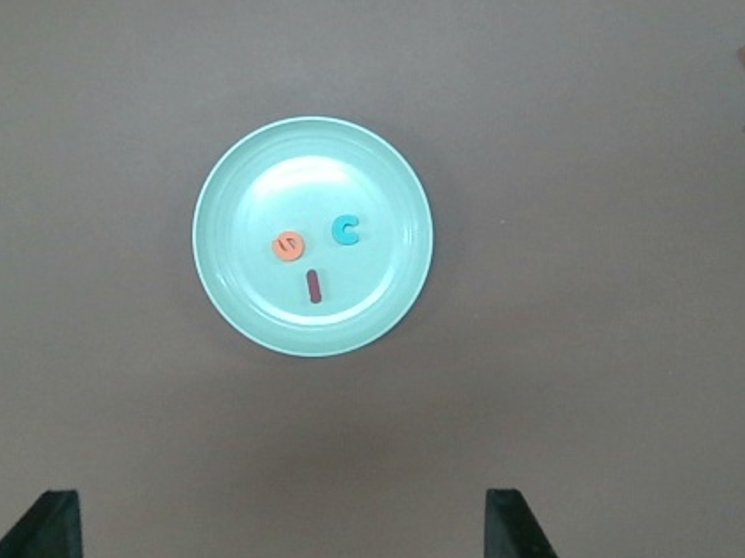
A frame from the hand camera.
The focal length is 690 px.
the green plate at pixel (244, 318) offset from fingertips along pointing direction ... 40.7 centimeters
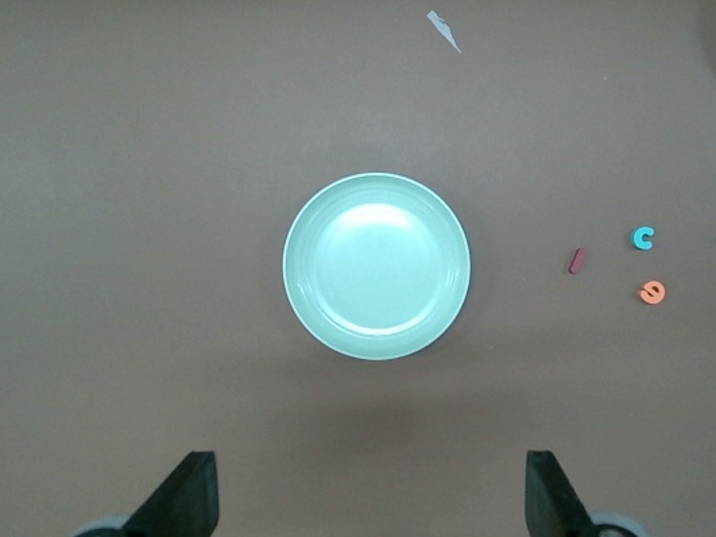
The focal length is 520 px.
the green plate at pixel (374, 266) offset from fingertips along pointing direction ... 40.8 centimeters
